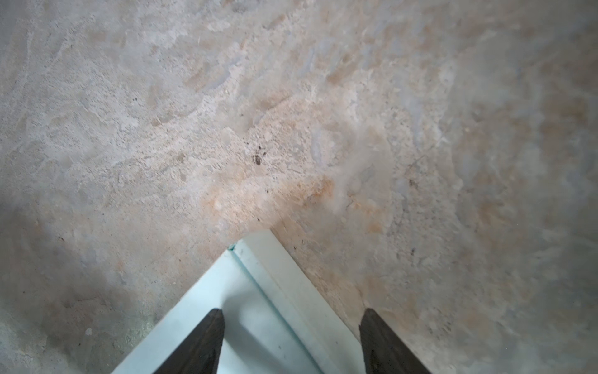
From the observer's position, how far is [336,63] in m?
0.118

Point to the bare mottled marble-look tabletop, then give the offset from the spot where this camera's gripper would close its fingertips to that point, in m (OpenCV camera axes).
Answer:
[291, 113], offset (0.003, -0.100, 0.033)

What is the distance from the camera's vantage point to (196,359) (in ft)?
0.222

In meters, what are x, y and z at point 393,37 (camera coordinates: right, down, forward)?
(0.055, -0.080, 0.109)

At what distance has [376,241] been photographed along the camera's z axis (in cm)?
11.5

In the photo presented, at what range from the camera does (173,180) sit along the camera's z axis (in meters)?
0.156

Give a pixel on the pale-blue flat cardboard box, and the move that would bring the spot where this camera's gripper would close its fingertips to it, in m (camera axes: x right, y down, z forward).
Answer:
(258, 291), offset (-0.012, -0.013, -0.001)

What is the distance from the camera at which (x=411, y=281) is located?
0.111 metres

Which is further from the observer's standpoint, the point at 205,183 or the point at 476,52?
the point at 205,183

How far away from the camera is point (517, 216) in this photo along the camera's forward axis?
9.7 cm

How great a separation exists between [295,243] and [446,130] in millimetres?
97

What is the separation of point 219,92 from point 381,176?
115 millimetres

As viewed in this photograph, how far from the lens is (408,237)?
0.362 ft

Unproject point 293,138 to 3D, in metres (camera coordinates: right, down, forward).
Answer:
(0.003, -0.035, 0.127)

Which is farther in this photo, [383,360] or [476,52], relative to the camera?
[476,52]

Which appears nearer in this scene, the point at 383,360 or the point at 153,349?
the point at 383,360

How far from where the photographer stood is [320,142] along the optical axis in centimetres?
12.2

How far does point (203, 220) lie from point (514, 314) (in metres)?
0.177

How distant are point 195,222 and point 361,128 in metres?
0.123
